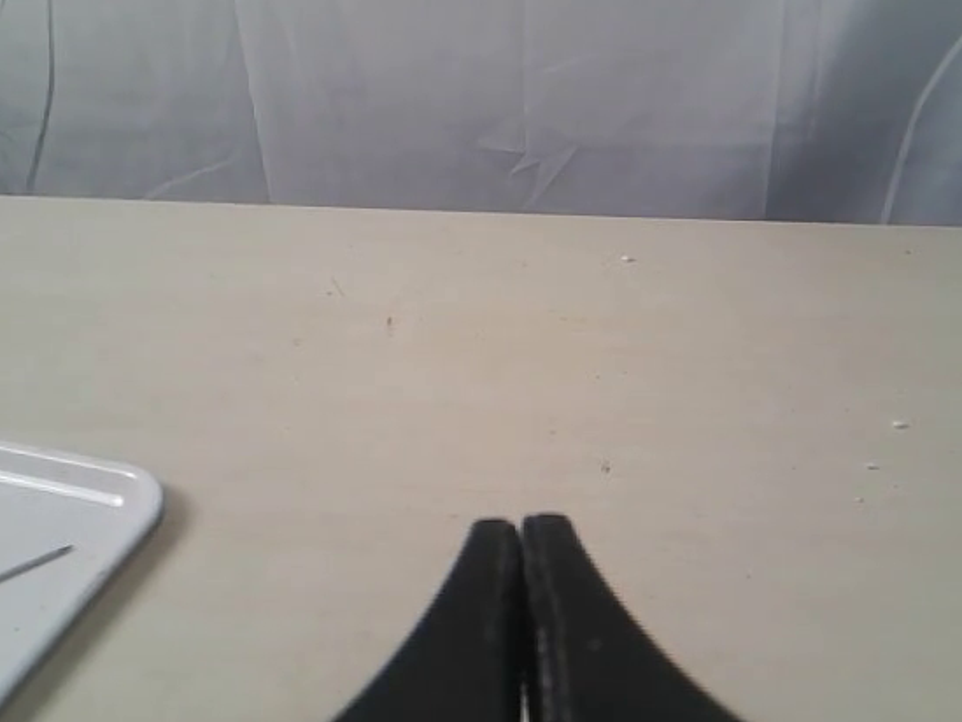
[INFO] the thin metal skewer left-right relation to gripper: Left
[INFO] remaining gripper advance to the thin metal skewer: 0.203 m
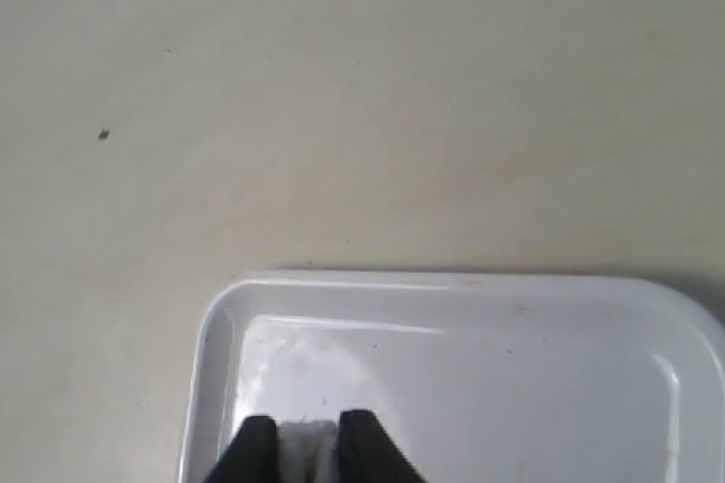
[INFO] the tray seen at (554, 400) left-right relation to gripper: Right
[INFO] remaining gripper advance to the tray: 0.071 m
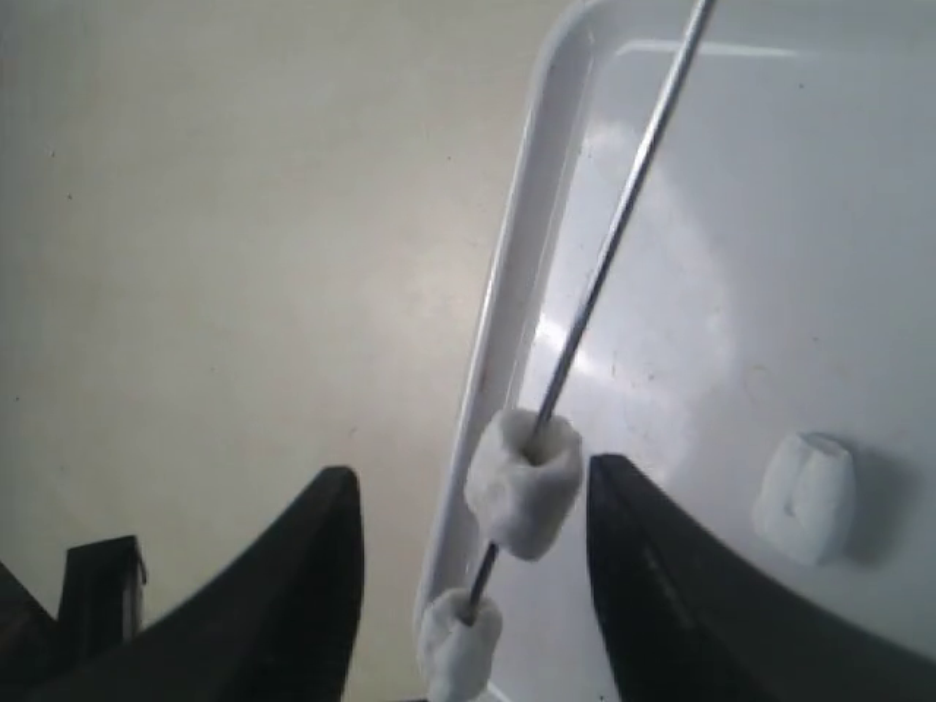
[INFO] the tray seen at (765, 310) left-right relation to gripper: Right
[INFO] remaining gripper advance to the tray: 0.082 m
